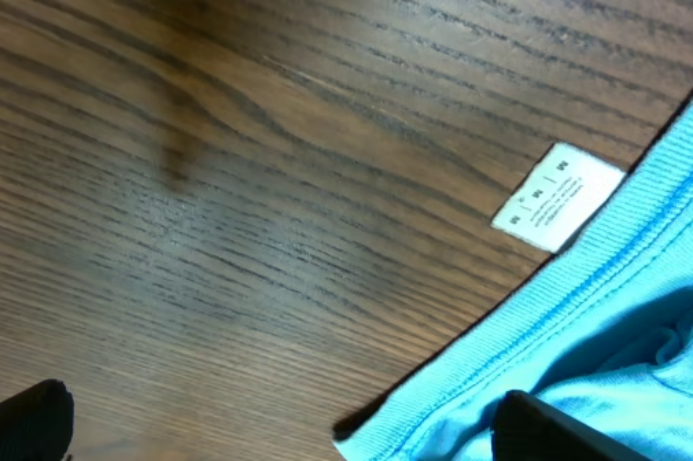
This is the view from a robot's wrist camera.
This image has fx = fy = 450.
Q1. Teleop here, how wide is the white label so I can set the jaws (centimeters)? Round it.
A1. 3

